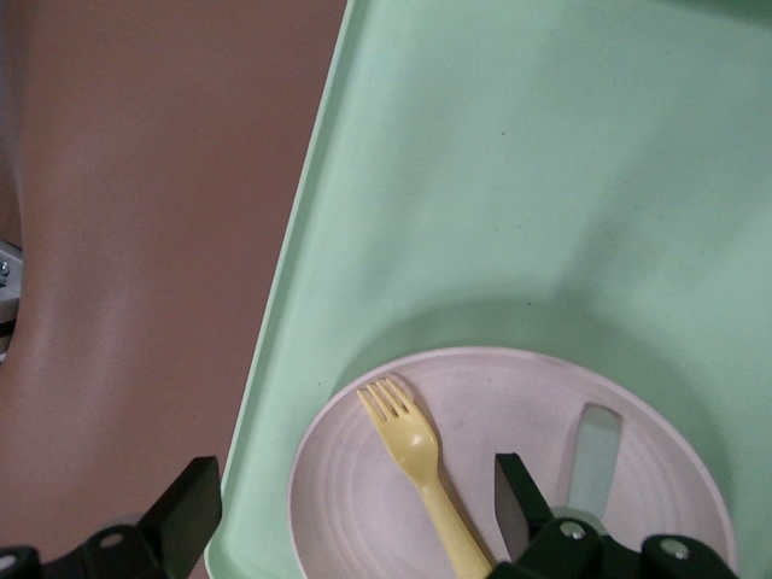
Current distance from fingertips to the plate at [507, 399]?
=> around 8.5 centimeters
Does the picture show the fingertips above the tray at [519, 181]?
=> no
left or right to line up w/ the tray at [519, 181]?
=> right
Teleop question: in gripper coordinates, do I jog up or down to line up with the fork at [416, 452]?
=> down
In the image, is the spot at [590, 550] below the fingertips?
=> yes
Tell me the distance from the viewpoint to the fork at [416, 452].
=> around 22.8 centimeters
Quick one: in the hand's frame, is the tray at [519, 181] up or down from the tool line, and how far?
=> up by 10.2 centimeters
